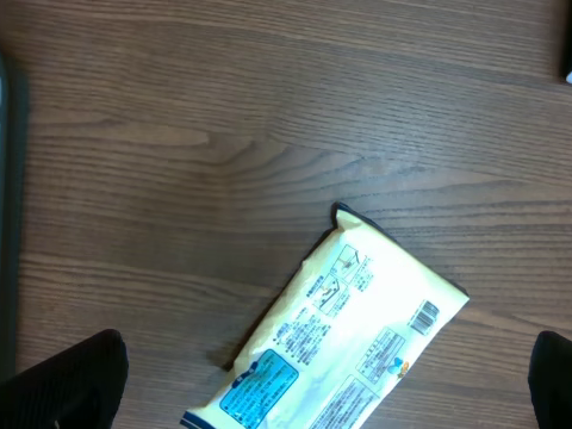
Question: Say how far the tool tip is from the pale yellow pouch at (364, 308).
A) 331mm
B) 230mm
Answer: B

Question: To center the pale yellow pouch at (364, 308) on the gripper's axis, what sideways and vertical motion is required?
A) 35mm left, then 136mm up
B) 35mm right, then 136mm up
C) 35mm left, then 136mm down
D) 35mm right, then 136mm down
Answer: D

